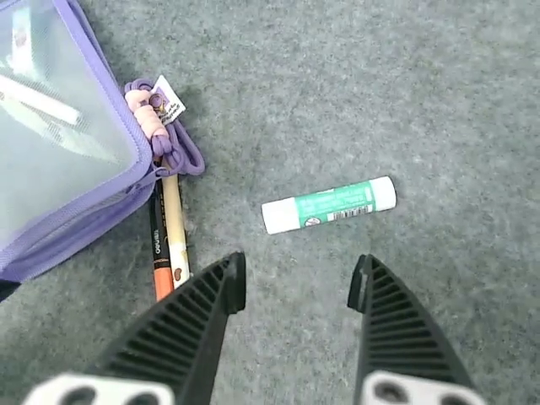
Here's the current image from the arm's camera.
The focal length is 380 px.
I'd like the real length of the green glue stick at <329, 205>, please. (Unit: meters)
It's about 0.084 m long.
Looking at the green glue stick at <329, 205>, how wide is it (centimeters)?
roughly 2.0 cm
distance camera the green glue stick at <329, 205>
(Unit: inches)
Close to 9.3 in.
